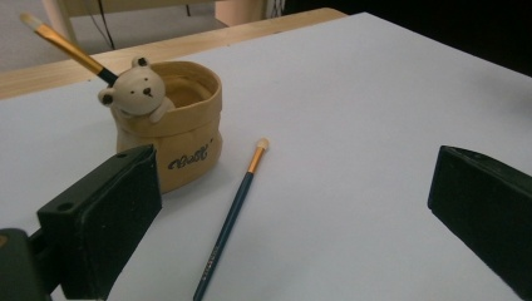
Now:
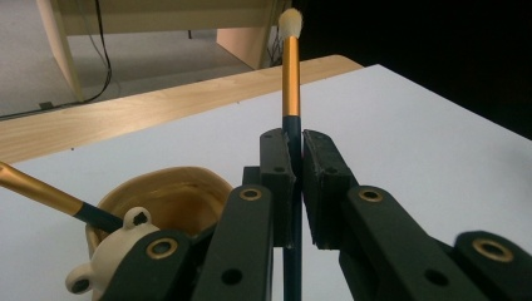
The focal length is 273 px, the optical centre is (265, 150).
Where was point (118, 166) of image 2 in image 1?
hidden
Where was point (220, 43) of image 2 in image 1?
[219, 18]
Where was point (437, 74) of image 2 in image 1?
[433, 26]
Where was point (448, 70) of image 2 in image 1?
[444, 21]
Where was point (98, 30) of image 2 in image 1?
[99, 10]
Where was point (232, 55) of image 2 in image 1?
hidden
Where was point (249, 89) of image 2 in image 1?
[240, 38]
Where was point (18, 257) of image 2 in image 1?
[59, 146]
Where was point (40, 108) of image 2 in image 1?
hidden
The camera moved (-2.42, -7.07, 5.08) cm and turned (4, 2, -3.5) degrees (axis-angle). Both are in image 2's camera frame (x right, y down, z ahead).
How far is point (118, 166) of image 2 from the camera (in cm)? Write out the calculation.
Same point in image 1: hidden, so can't triangulate
Depth ~ 25.7 cm
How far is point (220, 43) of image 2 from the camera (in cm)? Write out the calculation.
Same point in image 1: (219, 18)
Lens distortion: small
With the camera's turn undone = (219, 18) rotated by (-4, -2, 3.5) degrees = (218, 37)
Shift in y = 37 - 43 = -6 px, too small to triangulate
Depth ~ 227.3 cm
